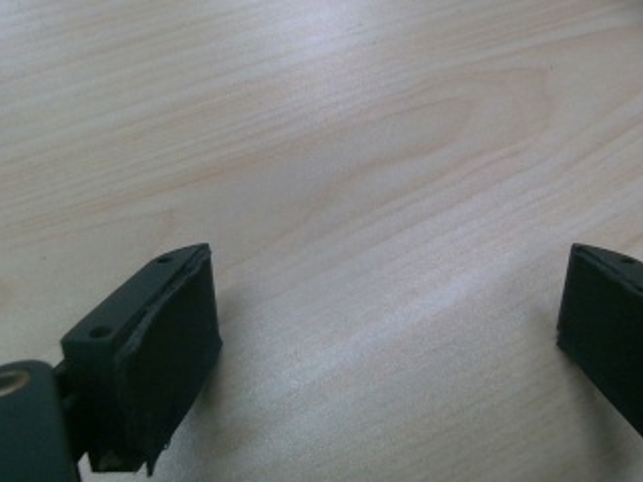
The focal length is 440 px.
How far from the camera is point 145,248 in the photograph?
0.120m

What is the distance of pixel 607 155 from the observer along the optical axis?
12.8 centimetres

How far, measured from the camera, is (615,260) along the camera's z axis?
3.01 inches

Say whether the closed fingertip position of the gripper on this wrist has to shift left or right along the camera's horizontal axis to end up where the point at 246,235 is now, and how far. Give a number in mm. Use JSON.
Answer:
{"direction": "left", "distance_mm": 35}

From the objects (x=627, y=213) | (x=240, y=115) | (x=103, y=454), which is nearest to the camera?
(x=103, y=454)

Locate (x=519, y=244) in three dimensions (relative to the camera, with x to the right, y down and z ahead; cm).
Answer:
(5.3, 0.1, 11.4)

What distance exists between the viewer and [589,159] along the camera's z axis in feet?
0.418

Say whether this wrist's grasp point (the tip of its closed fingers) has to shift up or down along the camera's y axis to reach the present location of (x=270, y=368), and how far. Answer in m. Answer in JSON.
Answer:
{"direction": "down", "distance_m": 0.022}

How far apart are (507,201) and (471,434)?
0.064m

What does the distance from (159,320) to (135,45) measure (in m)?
0.126

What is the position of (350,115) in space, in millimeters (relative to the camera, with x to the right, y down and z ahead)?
(9, -40, 140)

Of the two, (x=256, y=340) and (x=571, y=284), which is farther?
(x=256, y=340)

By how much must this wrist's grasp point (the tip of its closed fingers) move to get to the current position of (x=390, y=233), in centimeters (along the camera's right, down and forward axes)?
(0.3, -0.9, 0.3)

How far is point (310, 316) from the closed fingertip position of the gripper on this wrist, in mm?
22

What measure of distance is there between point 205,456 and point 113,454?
3.5cm

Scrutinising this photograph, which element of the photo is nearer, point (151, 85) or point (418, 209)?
point (418, 209)

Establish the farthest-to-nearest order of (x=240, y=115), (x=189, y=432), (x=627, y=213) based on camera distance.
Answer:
(x=240, y=115) → (x=627, y=213) → (x=189, y=432)

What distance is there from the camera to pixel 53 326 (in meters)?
0.111

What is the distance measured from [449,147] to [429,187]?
0.017 meters

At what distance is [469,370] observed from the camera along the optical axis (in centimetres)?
9.8

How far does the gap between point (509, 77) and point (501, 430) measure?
0.113 meters

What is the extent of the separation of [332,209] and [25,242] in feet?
0.279

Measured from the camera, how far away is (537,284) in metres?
0.108

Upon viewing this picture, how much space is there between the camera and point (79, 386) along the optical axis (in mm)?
62

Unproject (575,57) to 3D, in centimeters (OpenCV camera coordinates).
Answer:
(8.9, -6.5, 14.8)

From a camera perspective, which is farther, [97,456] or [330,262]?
[330,262]

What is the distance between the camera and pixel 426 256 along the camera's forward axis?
11.3cm
